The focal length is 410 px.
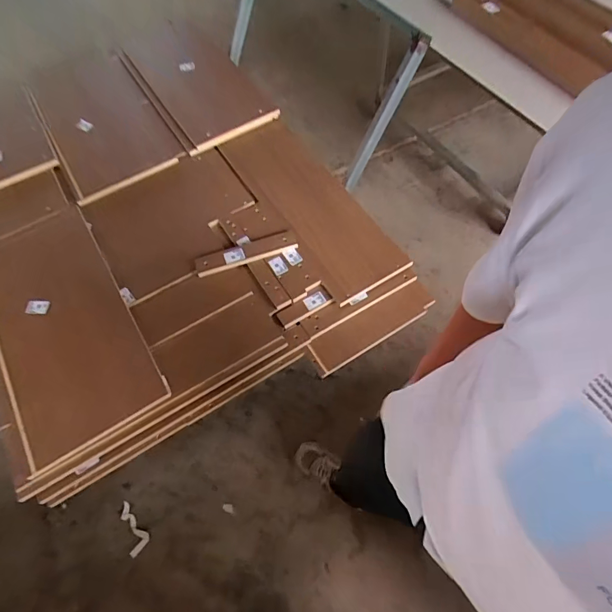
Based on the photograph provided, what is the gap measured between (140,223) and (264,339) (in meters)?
0.562

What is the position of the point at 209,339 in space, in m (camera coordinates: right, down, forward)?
(-0.268, 0.093, 1.130)

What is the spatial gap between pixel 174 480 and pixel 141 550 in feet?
0.719

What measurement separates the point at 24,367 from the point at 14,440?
22.8 centimetres

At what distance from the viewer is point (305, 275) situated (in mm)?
1235

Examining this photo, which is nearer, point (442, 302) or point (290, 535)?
point (290, 535)

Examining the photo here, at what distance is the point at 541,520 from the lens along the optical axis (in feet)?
0.791

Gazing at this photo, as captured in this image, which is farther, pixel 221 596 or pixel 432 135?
pixel 432 135

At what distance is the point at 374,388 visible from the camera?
1.588m

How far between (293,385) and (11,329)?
90.3 cm

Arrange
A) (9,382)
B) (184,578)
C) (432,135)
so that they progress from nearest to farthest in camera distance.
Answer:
1. (9,382)
2. (184,578)
3. (432,135)

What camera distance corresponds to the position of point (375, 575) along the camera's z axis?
124.2cm

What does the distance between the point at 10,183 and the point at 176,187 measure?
66.9 cm

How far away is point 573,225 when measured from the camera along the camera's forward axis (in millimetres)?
212

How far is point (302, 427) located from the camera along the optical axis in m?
1.480

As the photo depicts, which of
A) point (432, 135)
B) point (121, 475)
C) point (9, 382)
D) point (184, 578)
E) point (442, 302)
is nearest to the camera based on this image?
point (9, 382)

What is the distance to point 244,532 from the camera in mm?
1322

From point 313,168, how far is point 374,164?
0.739 m

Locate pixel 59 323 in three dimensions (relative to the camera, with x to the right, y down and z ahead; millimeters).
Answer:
(-709, 49, 1175)

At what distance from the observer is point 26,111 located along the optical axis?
155.3cm

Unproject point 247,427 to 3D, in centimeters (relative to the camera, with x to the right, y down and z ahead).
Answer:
(-20.6, 42.7, 144.1)

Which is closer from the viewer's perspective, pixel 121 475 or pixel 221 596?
pixel 221 596

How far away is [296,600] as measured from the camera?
4.045ft
